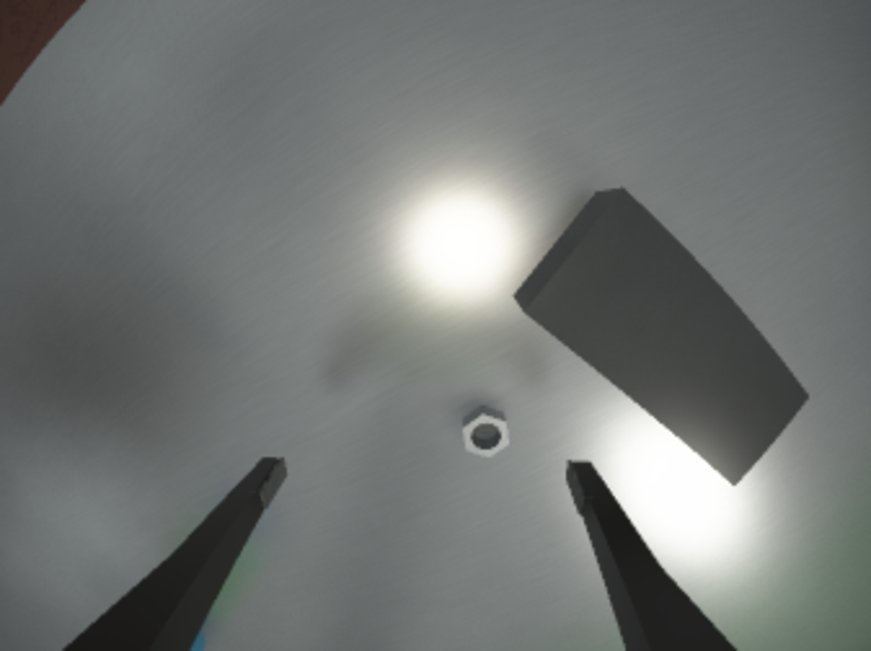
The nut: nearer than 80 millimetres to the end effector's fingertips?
yep
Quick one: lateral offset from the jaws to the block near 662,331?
right: 60 millimetres
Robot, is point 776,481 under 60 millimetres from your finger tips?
nope
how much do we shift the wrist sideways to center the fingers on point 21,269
left: 168 millimetres
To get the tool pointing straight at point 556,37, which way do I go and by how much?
right: 36 millimetres; up: 113 millimetres
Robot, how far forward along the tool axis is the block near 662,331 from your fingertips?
9 millimetres
